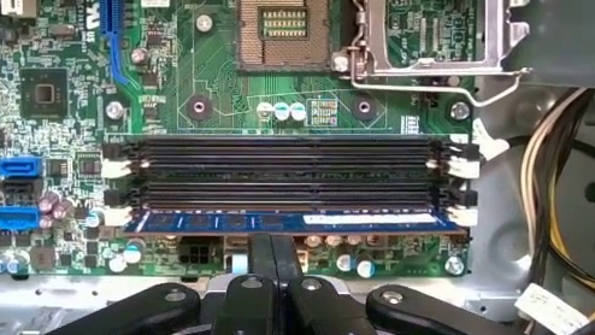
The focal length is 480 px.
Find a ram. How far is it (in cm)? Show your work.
Pixel: (288, 221)
Endpoints: (137, 222), (452, 222)
Apparent span = 452 − 137 = 315 px
Actual span ≈ 13.1 cm
Depth = focal length × actual span / apparent span = 480 × 13.1 / 315 = 20.0 cm
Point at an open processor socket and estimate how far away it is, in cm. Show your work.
Pixel: (281, 25)
Endpoints: (240, 24), (329, 24)
Apparent span = 329 − 240 = 89 px
Actual span ≈ 3.9 cm
Depth = focal length × actual span / apparent span = 480 × 3.9 / 89 = 21.0 cm
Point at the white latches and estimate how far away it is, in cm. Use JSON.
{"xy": [116, 218], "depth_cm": 20.4}
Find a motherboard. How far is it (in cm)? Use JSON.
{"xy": [199, 66], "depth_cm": 21.6}
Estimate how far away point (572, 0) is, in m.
0.16
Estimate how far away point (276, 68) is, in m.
0.21
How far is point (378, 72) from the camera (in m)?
0.21
